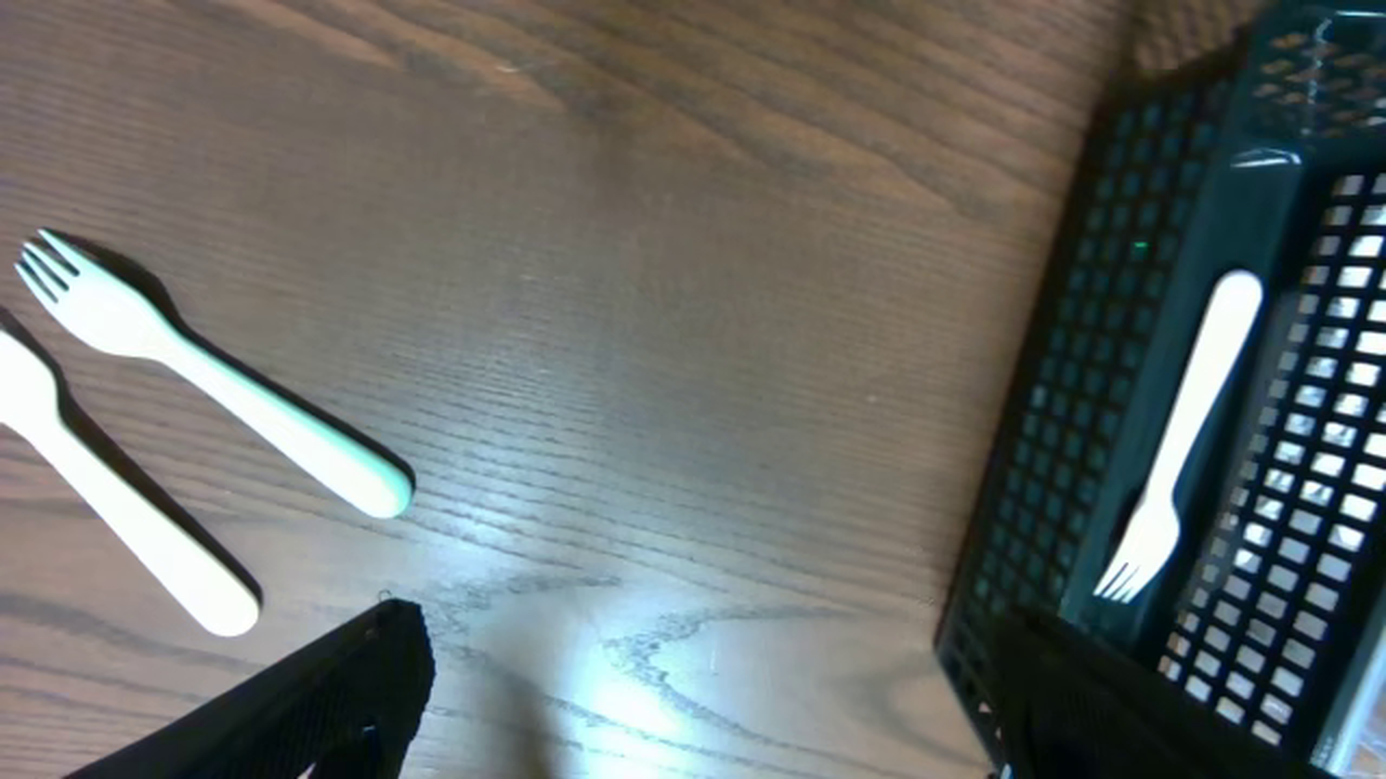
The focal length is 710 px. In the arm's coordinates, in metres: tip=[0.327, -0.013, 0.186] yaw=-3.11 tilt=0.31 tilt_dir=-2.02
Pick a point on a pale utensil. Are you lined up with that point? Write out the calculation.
Pale utensil: at (109, 314)
Spot straight below the gripper: (624, 386)
Error right in the image ≈ -0.184 m
Error up in the image ≈ 0.030 m
Image right, in the arm's axes = (cos(yaw), sin(yaw)) = (cos(-3.11), sin(-3.11)) = (-1.000, -0.032)
Image up, in the arm's axes = (-sin(yaw), cos(yaw)) = (0.032, -1.000)
Move = error right × image right + error up × image up = -0.184 × (-1.000, -0.032) + 0.030 × (0.032, -1.000) = (0.185, -0.024) m
New position = tip + move = (0.327, -0.013) + (0.185, -0.024) = (0.512, -0.037) m
Length of the move = √(0.185² + (-0.024)²) = 0.187 m
Lined up (within 0.02 m)? 0.187 ≥ 0.02, so no
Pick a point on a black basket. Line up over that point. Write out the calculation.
Black basket: at (1228, 637)
Spot straight below the gripper: (624, 386)
Error right in the image ≈ 0.245 m
Error up in the image ≈ -0.099 m
Image right, in the arm's axes = (cos(yaw), sin(yaw)) = (cos(-3.11), sin(-3.11)) = (-1.000, -0.032)
Image up, in the arm's axes = (-sin(yaw), cos(yaw)) = (0.032, -1.000)
Move = error right × image right + error up × image up = 0.245 × (-1.000, -0.032) + (-0.099) × (0.032, -1.000) = (-0.248, 0.091) m
New position = tip + move = (0.327, -0.013) + (-0.248, 0.091) = (0.079, 0.078) m
Length of the move = √((-0.248)² + 0.091²) = 0.264 m
Lined up before moving (within 0.02 m)? 0.264 ≥ 0.02, so no
